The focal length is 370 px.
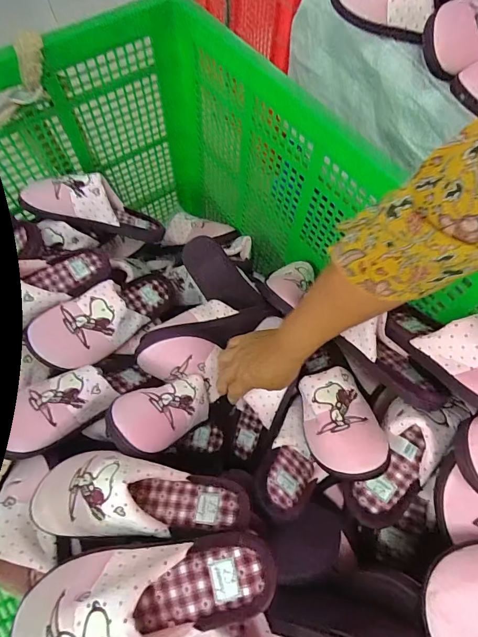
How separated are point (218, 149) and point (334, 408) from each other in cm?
54.2

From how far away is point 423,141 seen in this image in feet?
1.878

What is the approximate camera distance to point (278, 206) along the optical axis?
26.98 inches

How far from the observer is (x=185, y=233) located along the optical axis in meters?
0.840

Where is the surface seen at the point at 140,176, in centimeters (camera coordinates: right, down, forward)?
(-21.4, -30.9, 81.2)

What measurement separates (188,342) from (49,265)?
0.250 metres

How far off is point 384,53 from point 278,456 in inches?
24.83

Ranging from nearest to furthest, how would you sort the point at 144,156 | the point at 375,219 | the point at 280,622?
the point at 375,219, the point at 280,622, the point at 144,156

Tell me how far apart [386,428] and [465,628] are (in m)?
0.213

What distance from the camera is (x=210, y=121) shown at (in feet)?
2.308

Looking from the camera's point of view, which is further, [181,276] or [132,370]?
[181,276]

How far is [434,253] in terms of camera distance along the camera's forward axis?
0.891 feet

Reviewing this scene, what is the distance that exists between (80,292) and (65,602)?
38.8 cm

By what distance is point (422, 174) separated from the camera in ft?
0.881

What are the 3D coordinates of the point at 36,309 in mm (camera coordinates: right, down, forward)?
(-289, -13, 535)

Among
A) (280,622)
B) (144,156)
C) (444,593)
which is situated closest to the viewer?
(444,593)

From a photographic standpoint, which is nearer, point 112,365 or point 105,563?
point 105,563

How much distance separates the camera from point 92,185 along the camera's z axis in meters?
0.636

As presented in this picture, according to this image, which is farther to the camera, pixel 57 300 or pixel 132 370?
pixel 132 370

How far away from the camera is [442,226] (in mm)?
261

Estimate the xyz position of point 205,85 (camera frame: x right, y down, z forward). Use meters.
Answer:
(-0.057, -0.403, 0.645)

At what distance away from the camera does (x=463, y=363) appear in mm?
417

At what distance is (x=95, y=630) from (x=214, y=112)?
28.81 inches
